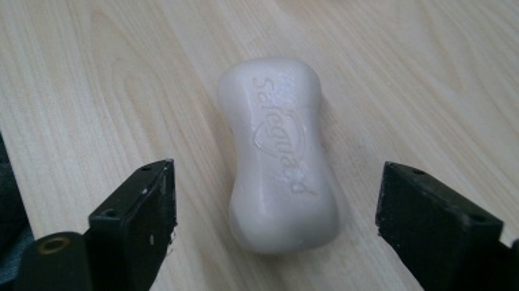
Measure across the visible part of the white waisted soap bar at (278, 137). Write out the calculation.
True size ≈ 8.9 cm
Edges: (271, 57), (289, 252)
Size in pixels = √((289 - 271)² + (252 - 57)²) = 196 px
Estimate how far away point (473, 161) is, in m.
0.164
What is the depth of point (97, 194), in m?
0.150
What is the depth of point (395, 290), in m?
0.144
